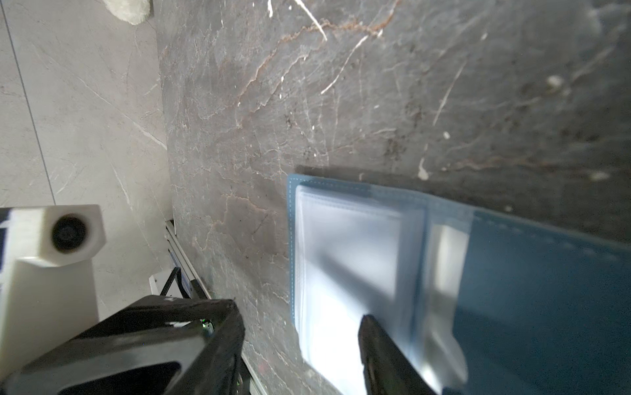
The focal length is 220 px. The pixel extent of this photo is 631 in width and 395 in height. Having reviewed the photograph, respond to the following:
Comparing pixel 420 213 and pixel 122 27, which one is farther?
pixel 122 27

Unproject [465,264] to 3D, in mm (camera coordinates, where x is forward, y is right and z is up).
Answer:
(76, 57, -21)

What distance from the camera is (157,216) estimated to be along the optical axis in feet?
1.749

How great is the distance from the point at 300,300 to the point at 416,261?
0.085m

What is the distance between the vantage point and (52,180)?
400 mm

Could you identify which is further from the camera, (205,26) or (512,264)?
(205,26)

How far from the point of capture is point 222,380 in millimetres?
72

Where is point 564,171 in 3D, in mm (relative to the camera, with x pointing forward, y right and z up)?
(60, 72, 7)

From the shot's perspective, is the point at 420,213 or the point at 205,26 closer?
the point at 420,213

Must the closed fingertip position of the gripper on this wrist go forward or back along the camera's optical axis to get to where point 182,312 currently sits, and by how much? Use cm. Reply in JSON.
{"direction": "forward", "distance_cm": 4.3}

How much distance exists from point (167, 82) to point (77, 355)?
0.367 meters

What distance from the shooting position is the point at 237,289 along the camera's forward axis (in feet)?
0.829

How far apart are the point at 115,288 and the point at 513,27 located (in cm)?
71.6

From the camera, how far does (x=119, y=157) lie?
17.80 inches

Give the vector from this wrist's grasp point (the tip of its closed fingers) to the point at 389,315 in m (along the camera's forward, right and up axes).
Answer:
(0.001, 0.039, 0.003)

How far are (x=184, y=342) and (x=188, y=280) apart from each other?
345mm

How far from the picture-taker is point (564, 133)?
0.060m

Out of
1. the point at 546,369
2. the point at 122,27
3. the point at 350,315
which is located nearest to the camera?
the point at 546,369

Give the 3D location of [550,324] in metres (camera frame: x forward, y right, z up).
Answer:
(0.063, 0.071, -0.033)

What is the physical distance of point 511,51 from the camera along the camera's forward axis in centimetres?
6.5

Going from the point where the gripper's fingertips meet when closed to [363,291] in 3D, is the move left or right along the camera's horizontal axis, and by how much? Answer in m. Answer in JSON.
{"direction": "right", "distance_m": 0.030}

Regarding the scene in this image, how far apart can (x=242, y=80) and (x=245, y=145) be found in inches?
1.92

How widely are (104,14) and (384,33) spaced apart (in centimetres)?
52.9

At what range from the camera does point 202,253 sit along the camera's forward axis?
340mm

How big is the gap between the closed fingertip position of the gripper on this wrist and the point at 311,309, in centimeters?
4.6

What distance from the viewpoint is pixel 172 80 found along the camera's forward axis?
13.07 inches

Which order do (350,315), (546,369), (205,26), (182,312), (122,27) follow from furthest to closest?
(122,27), (205,26), (182,312), (350,315), (546,369)
